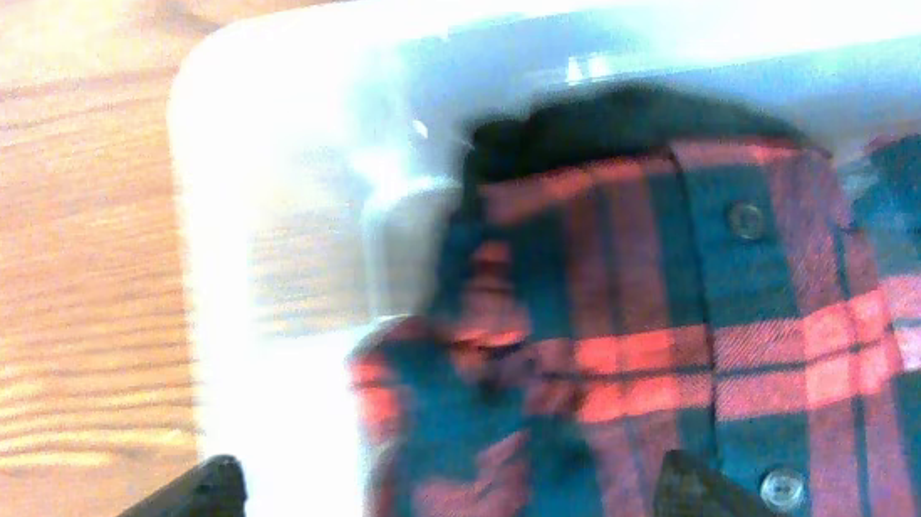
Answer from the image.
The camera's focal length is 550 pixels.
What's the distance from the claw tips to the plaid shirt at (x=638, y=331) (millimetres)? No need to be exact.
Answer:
90 mm
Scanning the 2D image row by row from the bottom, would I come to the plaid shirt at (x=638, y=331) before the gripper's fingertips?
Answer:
no
